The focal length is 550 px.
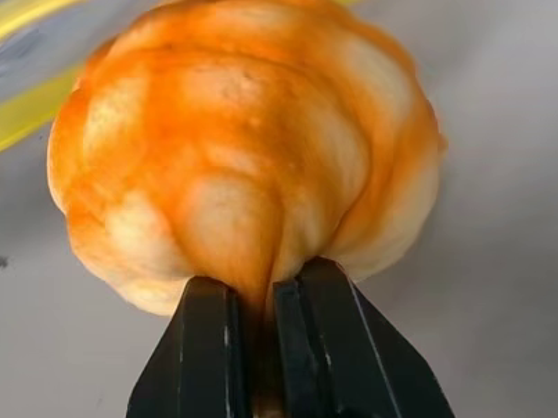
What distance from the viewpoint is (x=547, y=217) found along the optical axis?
5.85 inches

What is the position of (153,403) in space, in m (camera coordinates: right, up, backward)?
(-0.015, -0.023, -0.062)

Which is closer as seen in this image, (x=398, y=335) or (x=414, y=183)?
(x=398, y=335)

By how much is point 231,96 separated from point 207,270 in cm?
2.6

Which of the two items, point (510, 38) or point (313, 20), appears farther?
point (510, 38)

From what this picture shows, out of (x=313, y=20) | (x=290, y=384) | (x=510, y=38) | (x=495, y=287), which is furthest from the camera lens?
(x=510, y=38)

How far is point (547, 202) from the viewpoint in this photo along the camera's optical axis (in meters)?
0.151

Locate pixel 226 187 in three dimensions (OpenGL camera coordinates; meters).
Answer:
(-0.007, 0.003, -0.076)

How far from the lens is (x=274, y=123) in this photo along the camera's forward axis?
0.079 metres

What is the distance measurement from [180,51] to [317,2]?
0.087 ft

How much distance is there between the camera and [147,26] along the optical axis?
94 mm

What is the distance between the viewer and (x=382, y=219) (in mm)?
97

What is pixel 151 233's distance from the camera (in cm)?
8.0

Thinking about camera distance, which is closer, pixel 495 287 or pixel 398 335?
pixel 398 335

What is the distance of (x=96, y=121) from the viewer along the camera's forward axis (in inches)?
3.42

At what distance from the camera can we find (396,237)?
0.102 metres

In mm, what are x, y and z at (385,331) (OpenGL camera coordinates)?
(13, -16, -70)

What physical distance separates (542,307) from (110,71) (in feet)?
0.370

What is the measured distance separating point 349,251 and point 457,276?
0.061m

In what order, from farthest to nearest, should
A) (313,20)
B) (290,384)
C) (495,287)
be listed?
(495,287)
(313,20)
(290,384)

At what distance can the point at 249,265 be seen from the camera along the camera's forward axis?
0.077 meters

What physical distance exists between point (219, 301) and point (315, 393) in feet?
0.061
